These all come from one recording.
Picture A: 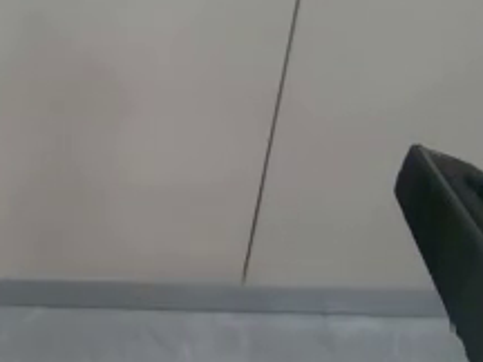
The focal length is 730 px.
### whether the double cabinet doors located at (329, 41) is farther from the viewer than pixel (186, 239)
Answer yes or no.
No.

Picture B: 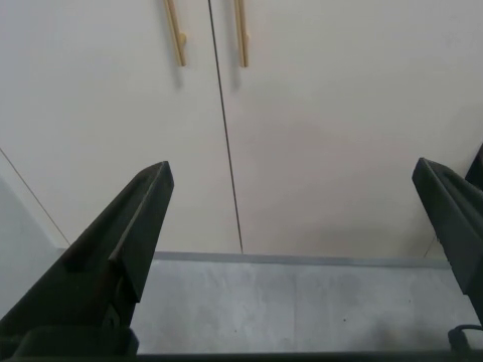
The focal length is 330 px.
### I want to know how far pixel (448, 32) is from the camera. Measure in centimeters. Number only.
33.5

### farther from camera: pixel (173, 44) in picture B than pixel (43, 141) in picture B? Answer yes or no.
No.

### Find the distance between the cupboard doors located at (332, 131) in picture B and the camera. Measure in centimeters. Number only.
43.3

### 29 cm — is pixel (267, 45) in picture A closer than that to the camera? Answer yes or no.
No.

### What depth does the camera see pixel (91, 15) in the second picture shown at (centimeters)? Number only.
37.7

